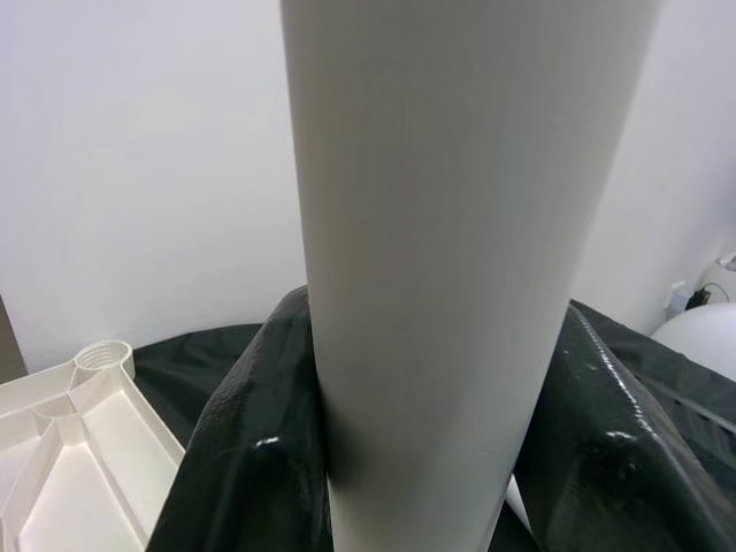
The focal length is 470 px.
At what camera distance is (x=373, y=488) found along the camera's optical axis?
0.067 meters

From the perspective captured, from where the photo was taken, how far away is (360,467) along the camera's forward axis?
6.6 centimetres

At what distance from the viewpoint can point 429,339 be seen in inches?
2.10

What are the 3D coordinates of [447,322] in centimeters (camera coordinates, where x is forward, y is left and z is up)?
(5.3, -0.8, -0.5)

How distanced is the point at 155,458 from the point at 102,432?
6.7 cm

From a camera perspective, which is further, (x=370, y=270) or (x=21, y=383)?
(x=21, y=383)

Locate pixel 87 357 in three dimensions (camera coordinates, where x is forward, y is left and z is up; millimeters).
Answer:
(478, 293, -85)

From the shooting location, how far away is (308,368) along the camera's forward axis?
0.210 ft

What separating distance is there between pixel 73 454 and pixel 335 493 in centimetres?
45.3

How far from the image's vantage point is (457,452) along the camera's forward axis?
0.061m

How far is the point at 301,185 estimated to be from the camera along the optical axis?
57 mm

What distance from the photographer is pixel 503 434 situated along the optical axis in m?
0.062

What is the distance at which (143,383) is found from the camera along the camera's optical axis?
0.486 metres

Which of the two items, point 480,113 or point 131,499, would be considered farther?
point 131,499

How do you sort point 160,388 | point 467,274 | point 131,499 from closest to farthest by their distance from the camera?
point 467,274 < point 131,499 < point 160,388

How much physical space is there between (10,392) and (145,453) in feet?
0.459

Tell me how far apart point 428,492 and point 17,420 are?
0.503 meters

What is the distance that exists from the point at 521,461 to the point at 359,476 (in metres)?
0.023

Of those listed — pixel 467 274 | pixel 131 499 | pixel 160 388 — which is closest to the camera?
pixel 467 274

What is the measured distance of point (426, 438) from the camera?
0.059 metres

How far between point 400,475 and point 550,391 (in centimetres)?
2.3

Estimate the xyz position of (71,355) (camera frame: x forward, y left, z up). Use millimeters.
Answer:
(512, 332, -90)

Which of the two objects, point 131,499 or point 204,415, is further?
point 131,499
